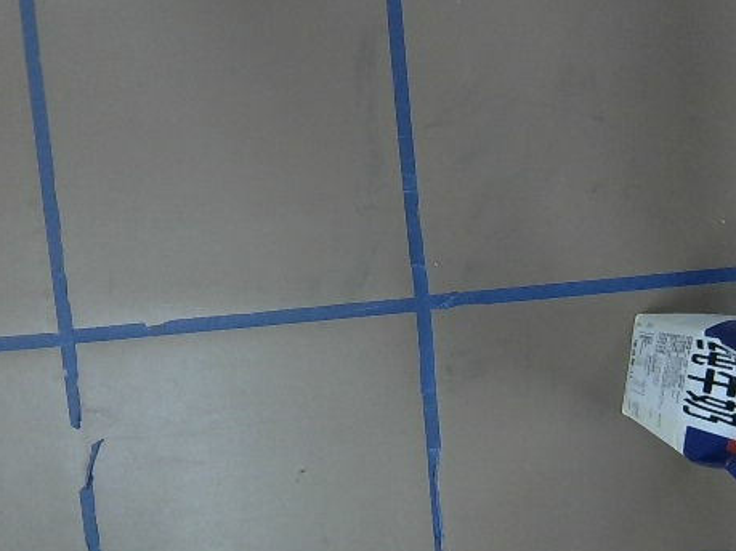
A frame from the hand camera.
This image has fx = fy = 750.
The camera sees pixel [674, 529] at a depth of 509 mm.
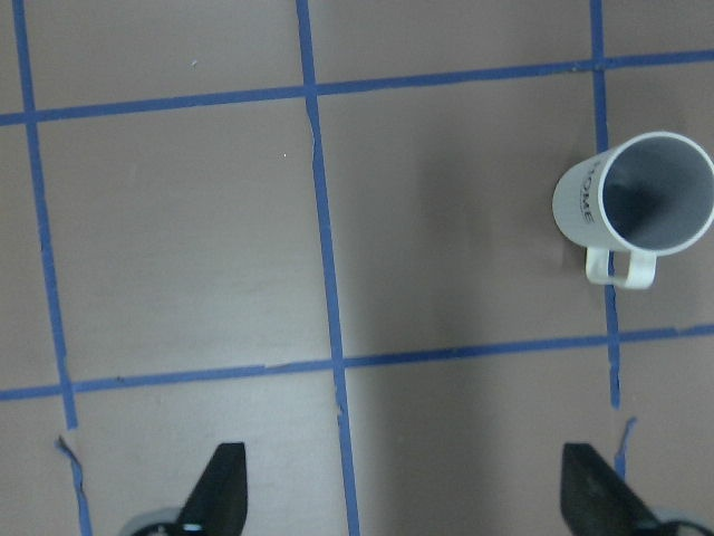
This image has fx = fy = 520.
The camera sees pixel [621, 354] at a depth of 450 mm.
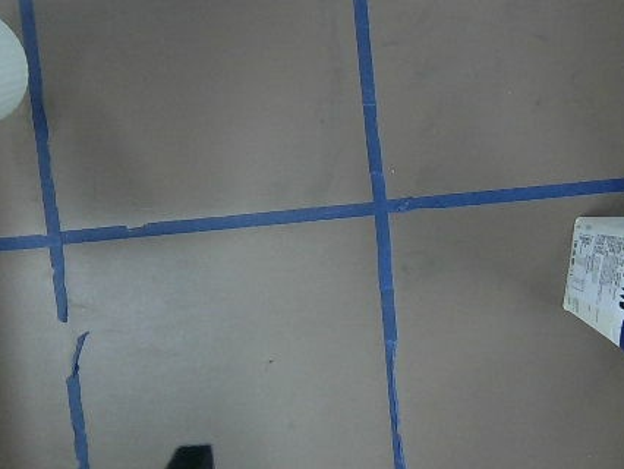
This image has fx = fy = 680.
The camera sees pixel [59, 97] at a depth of 512 mm.
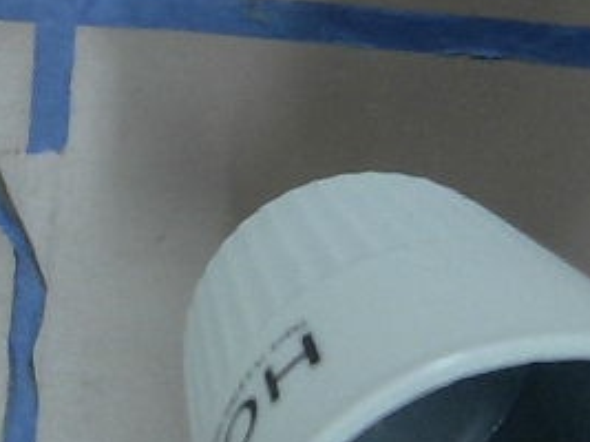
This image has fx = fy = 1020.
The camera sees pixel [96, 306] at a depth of 262 mm.
